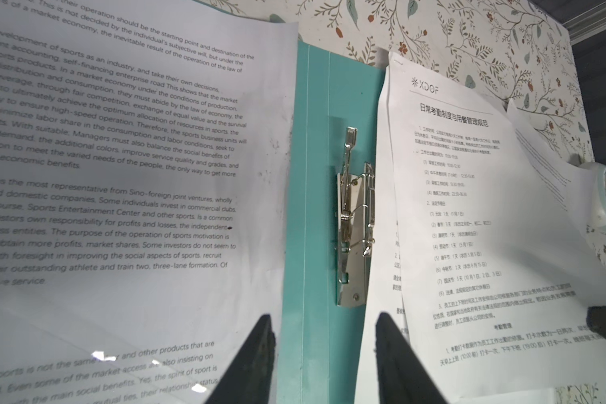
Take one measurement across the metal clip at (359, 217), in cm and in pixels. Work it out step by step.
True span: about 2.8 cm
Edges: (338, 217), (374, 217)
Span in the image = 374 - 338 = 36 px
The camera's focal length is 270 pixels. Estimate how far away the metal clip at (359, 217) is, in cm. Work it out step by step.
Distance from the camera = focal length * true span / span in the image = 270 * 2.8 / 36 = 21.0 cm
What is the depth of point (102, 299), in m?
0.142
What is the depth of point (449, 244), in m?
0.262
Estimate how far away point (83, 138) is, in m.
0.150
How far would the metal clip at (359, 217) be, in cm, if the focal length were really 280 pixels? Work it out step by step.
Distance from the camera = focal length * true span / span in the image = 280 * 2.8 / 36 = 21.8 cm
